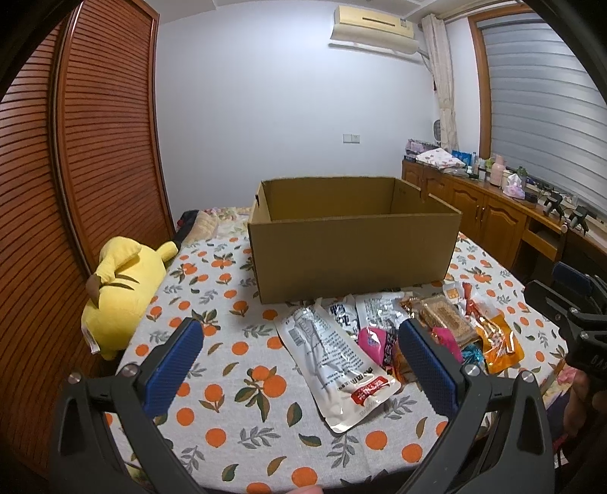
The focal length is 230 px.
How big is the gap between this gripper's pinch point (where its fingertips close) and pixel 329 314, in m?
0.16

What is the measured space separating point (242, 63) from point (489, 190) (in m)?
2.21

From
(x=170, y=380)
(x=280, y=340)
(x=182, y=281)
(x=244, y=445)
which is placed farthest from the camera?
(x=182, y=281)

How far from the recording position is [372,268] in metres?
0.31

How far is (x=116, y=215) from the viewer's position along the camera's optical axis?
69.2 centimetres

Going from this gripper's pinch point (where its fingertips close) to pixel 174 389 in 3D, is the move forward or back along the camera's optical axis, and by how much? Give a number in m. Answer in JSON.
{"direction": "back", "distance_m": 0.059}

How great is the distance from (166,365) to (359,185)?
487 mm

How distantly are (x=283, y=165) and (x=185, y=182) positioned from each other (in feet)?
3.17

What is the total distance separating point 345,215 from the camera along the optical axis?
0.51 m

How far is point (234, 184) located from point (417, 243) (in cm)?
206.1

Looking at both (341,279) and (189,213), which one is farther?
(189,213)

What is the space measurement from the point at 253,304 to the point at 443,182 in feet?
6.21

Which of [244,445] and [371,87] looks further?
[371,87]

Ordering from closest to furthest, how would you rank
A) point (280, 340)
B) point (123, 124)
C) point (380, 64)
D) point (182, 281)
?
1. point (280, 340)
2. point (182, 281)
3. point (123, 124)
4. point (380, 64)

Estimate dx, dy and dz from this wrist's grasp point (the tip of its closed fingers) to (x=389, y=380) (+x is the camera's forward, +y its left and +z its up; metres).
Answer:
(0.056, -0.083, -0.087)

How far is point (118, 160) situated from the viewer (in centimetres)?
67.5

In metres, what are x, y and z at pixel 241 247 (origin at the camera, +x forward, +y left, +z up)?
(0.473, 0.125, 0.010)

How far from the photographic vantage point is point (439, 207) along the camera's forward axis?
33.7cm

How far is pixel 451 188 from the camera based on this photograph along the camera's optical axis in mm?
1517

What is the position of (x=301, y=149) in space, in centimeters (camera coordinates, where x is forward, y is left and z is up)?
(202.3, 0.8, 95.4)

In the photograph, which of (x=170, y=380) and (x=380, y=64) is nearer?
(x=170, y=380)

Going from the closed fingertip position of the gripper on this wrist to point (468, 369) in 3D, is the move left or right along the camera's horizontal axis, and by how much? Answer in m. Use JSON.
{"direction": "right", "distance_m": 0.060}

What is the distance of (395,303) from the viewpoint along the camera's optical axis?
0.27m

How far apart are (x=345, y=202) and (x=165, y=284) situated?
398 millimetres

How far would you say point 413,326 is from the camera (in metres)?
0.10

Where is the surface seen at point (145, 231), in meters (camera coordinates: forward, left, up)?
(0.933, 0.745, 0.100)

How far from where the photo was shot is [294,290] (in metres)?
0.31
